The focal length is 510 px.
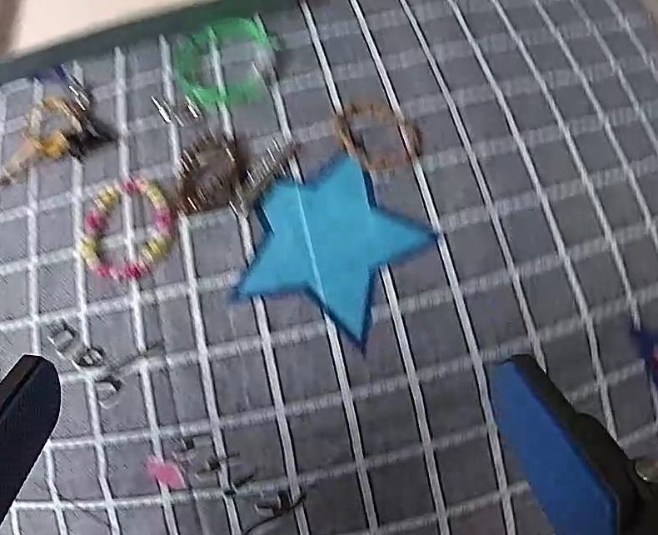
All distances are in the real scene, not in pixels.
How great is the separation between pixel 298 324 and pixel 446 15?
0.808ft

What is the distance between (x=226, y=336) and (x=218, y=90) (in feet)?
0.54

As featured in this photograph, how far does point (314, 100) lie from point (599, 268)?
0.684ft

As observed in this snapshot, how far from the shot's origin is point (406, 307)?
0.907 ft

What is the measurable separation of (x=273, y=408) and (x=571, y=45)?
0.32m

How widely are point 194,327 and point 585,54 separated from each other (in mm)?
330

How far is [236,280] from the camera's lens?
0.934 ft

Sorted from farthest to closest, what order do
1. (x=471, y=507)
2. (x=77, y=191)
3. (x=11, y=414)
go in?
(x=77, y=191) → (x=471, y=507) → (x=11, y=414)

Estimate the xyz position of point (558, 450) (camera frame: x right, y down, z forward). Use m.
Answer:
(0.043, 0.035, 0.085)

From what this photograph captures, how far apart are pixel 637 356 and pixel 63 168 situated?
386 mm

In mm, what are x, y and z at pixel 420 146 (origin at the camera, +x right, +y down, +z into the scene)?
(57, -73, 306)

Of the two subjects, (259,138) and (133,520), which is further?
(259,138)

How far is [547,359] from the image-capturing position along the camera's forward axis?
263mm

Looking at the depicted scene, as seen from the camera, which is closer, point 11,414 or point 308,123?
point 11,414

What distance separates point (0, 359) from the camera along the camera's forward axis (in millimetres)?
273

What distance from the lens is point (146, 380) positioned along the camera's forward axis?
26.8 centimetres

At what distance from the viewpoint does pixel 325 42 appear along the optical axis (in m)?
0.33

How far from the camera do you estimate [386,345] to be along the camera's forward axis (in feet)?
0.89

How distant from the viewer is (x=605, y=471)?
7.3 centimetres

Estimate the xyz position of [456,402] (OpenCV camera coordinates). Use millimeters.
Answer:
(68, 72, 260)

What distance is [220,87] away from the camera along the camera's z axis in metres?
0.33

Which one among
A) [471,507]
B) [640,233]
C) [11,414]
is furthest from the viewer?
[640,233]

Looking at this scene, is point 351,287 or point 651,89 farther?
point 651,89
